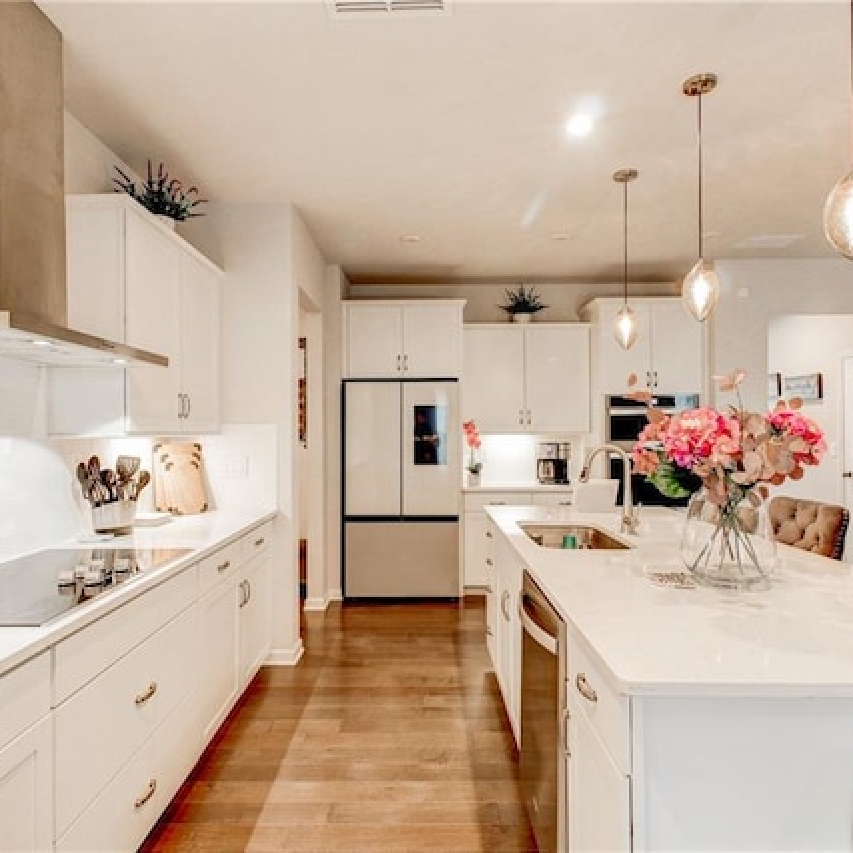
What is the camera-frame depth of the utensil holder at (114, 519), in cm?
268.9
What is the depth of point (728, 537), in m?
1.818
